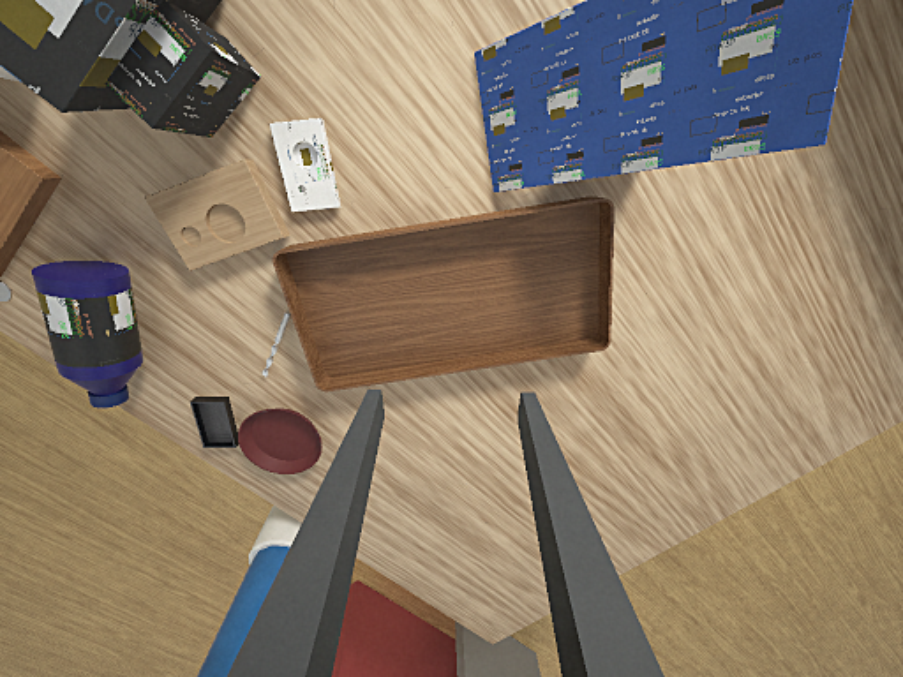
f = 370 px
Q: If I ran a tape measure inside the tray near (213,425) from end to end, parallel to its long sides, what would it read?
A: 0.061 m.
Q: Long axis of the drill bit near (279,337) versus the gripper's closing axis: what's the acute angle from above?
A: 62 deg.
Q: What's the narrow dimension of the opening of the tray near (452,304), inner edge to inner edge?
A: 0.143 m.
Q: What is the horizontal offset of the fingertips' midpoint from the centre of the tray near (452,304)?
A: 0.043 m.
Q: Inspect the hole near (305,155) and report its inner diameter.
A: 0.021 m.
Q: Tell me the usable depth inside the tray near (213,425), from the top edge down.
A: 0.009 m.
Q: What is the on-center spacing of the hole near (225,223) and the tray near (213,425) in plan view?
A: 0.233 m.
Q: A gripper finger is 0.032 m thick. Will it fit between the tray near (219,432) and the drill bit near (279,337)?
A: Yes.
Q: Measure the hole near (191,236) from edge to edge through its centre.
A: 0.017 m.
